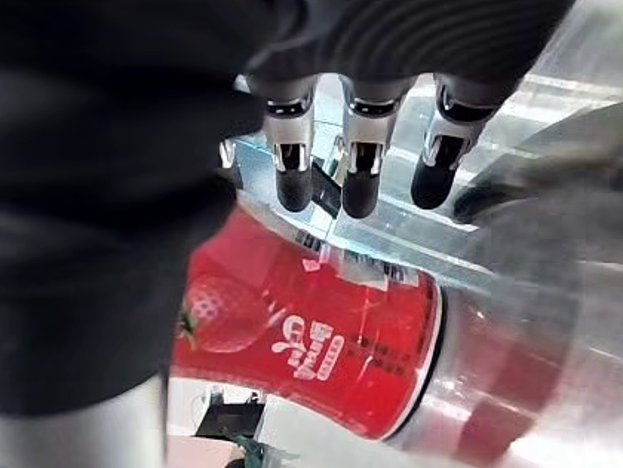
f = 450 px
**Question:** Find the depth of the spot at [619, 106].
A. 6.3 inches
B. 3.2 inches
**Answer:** A.

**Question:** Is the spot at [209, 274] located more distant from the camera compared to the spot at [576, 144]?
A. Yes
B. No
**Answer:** B.

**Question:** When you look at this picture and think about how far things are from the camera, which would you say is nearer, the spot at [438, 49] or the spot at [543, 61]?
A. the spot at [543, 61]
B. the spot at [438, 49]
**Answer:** B.

